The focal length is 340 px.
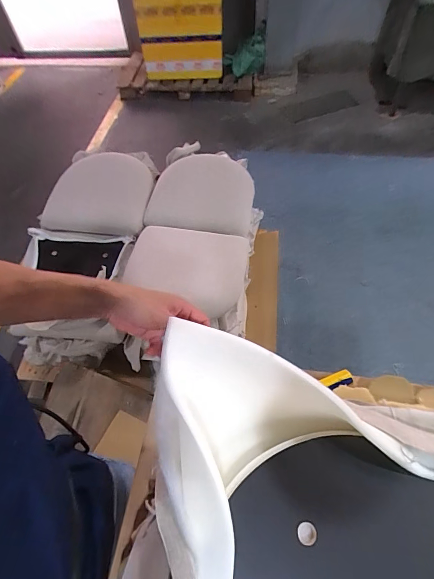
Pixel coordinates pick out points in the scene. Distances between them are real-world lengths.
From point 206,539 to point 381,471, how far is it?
21.3cm

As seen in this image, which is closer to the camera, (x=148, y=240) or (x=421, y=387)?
(x=421, y=387)

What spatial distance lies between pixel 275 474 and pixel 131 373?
3.950ft

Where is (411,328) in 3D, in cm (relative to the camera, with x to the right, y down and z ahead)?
(96.8, 19.4, 167.1)

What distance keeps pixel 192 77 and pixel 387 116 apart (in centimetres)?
143.5

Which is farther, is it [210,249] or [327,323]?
[327,323]

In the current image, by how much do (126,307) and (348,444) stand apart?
0.32 metres

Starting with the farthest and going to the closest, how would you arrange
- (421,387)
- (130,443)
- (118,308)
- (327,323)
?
(327,323)
(130,443)
(421,387)
(118,308)

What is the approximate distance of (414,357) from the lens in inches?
62.98

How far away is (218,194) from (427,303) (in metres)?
1.24

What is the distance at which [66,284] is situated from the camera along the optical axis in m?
0.41

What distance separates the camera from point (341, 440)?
1.333 ft

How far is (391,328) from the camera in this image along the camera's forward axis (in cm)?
167.6

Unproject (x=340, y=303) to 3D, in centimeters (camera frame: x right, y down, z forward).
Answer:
(64.4, 7.5, 175.7)

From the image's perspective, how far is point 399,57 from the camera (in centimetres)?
203.1

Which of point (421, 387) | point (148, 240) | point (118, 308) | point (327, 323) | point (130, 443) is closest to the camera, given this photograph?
point (118, 308)

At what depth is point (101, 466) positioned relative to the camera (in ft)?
1.56

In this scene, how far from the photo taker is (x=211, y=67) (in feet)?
7.76

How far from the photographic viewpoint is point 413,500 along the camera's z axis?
0.38 m

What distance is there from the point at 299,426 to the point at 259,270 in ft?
4.84

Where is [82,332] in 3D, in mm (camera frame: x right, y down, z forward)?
(-518, 165, 1294)

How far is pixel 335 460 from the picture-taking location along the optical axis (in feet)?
1.30

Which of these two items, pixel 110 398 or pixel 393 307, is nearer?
pixel 110 398
